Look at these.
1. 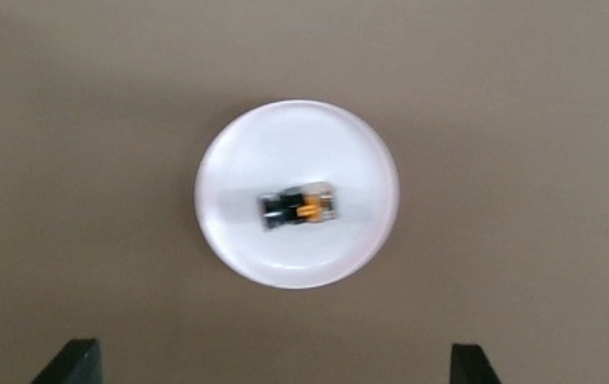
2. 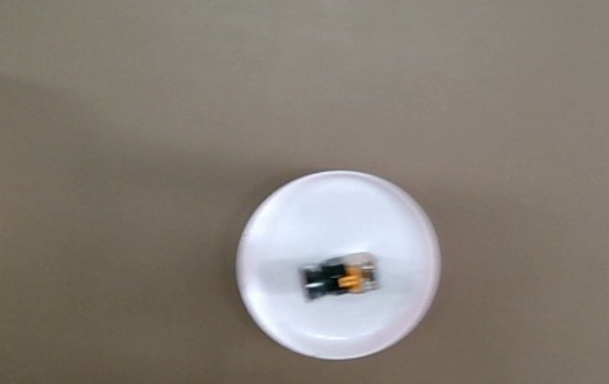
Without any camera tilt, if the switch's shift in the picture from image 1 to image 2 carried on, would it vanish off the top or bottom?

bottom

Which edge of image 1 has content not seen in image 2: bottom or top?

bottom

